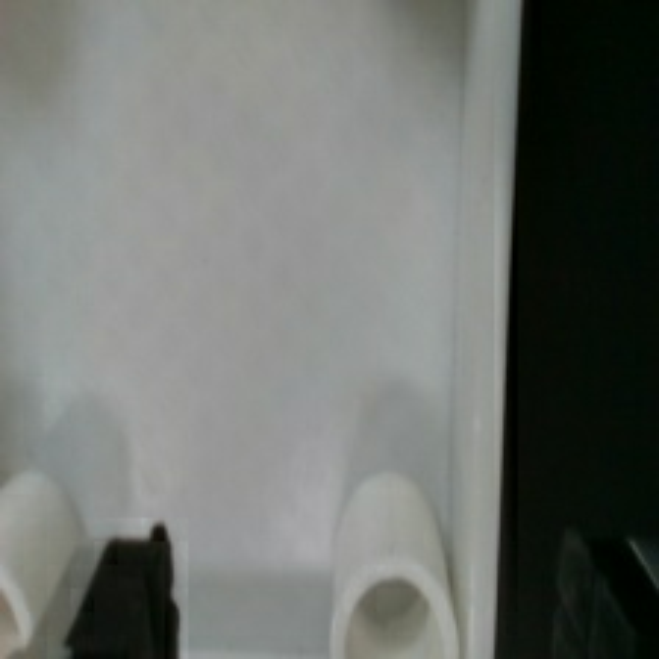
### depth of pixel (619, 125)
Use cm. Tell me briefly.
Seen from the camera, pixel (619, 125) lies at a depth of 13.0 cm.

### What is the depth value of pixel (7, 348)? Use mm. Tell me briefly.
The depth of pixel (7, 348) is 147 mm.

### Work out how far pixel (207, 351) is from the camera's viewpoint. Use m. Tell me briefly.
From the lens, pixel (207, 351) is about 0.145 m away.

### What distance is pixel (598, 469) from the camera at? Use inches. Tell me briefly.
The distance between the lens and pixel (598, 469) is 5.7 in.

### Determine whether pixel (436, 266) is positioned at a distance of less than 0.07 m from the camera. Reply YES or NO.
NO.

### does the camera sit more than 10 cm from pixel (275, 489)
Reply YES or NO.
YES.

